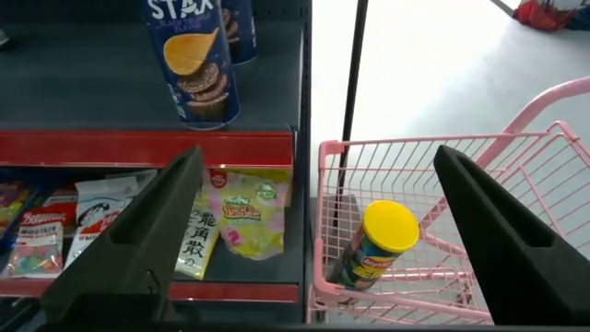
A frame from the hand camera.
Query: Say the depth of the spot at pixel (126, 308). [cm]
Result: 6 centimetres
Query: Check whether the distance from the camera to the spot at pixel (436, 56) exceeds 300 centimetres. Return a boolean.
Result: false
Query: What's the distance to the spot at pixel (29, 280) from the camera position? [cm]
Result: 65 centimetres
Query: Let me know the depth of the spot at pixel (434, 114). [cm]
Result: 186 centimetres
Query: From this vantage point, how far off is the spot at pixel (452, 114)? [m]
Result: 1.86 metres
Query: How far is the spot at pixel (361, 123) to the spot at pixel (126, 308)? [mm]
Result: 1825 millimetres
